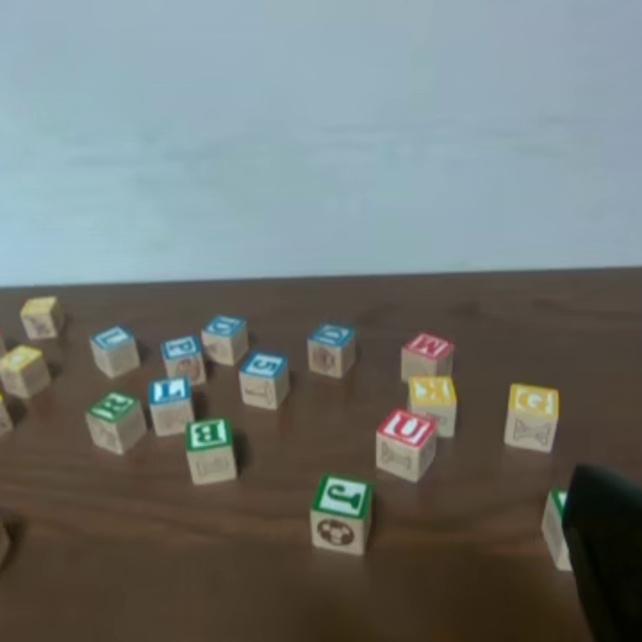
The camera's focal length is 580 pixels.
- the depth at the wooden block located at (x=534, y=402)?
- 0.386 m
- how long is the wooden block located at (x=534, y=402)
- 0.041 m
